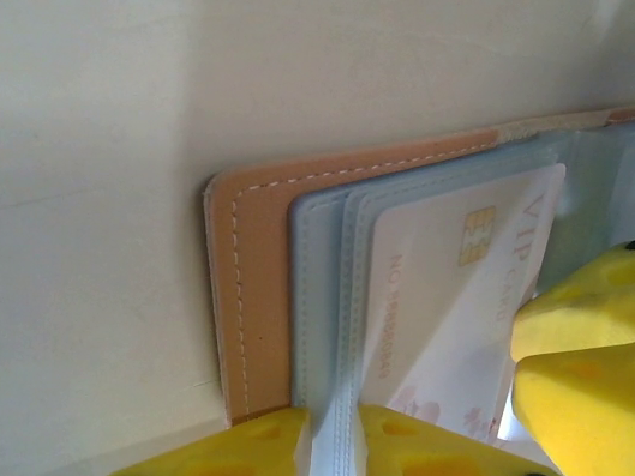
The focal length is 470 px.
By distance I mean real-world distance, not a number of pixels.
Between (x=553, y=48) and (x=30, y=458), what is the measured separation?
0.125 metres

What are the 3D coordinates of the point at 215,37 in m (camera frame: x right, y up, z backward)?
(-0.013, 0.026, -0.063)

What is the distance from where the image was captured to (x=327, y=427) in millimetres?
92

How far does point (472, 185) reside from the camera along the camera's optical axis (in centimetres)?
8.8

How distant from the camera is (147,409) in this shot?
3.08 inches

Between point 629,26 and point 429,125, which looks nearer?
point 429,125

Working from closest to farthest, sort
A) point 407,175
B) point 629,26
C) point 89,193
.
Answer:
point 89,193
point 407,175
point 629,26

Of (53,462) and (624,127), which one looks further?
(624,127)

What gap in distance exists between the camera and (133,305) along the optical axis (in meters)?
0.070

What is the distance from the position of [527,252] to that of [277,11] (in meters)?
0.076

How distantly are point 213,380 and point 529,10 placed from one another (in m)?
0.094

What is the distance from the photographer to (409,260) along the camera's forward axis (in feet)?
0.278

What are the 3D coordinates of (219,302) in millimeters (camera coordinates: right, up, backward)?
(-16, -10, -75)

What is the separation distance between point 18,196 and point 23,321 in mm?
17

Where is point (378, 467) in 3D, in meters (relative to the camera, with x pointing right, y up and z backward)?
(0.009, -0.033, -0.066)

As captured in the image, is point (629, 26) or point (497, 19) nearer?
point (497, 19)

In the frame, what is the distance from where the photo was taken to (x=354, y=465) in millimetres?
100

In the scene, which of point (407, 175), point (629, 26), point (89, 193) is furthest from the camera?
point (629, 26)

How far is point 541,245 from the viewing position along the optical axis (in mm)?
109

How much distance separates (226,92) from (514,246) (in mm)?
70

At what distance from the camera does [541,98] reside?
0.350 feet

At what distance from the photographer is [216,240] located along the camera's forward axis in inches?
2.76

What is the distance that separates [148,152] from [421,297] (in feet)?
0.183
